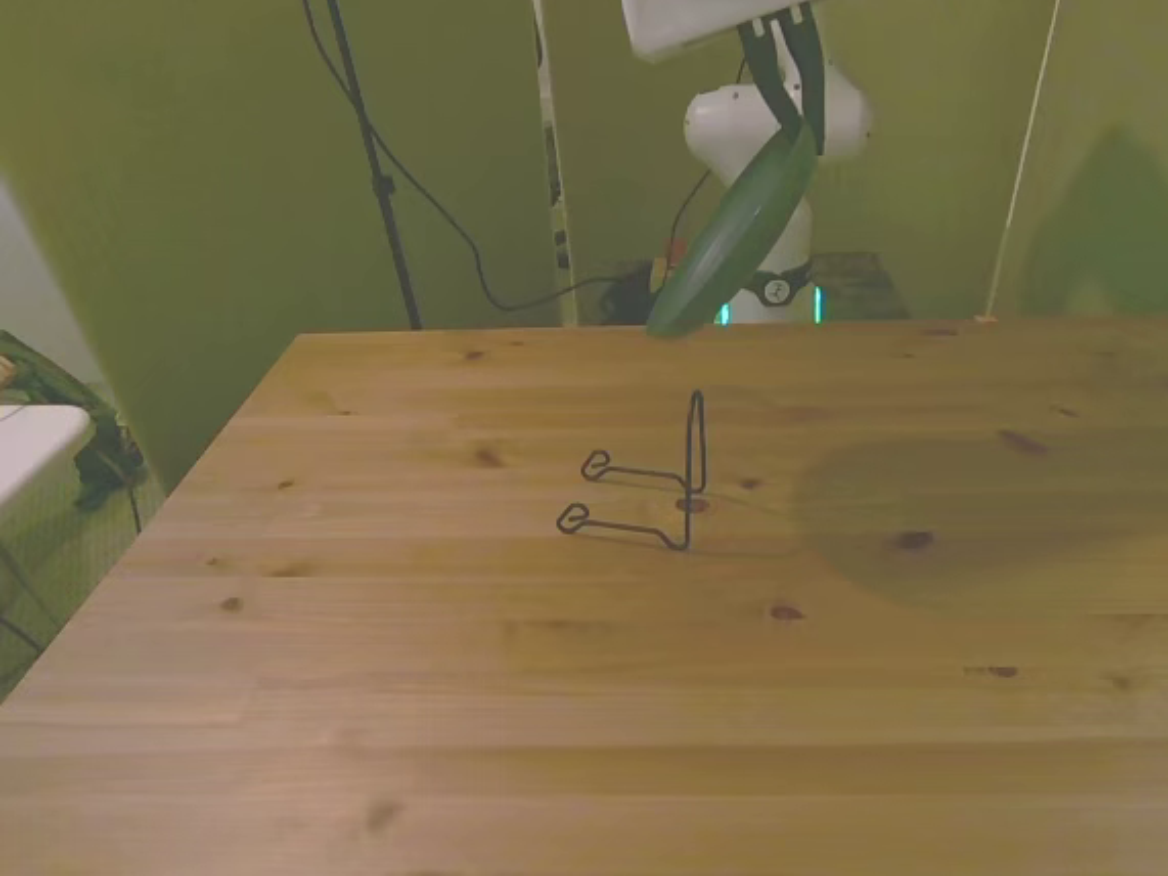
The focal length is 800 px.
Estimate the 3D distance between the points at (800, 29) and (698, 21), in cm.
7.1
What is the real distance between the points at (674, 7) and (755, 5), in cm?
5.5
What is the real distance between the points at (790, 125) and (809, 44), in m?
0.055
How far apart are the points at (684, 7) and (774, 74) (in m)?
0.076
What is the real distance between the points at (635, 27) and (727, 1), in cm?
6.4
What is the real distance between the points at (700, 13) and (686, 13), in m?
0.010
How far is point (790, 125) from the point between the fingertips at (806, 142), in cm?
2.0
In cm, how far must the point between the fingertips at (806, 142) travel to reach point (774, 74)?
5.2
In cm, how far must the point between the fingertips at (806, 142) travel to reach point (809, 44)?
6.5
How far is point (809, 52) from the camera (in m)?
0.552
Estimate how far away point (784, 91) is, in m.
0.557
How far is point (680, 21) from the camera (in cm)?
54.3
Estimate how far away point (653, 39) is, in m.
0.547
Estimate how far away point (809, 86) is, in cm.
55.7
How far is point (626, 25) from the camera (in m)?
0.544
